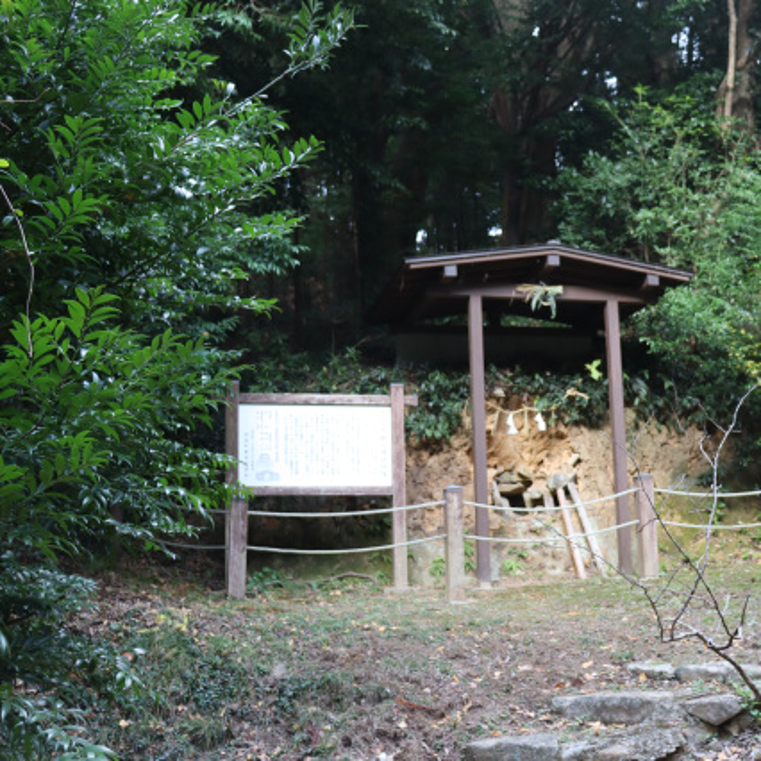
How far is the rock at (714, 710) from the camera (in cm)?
531.6
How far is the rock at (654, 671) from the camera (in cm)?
606.4
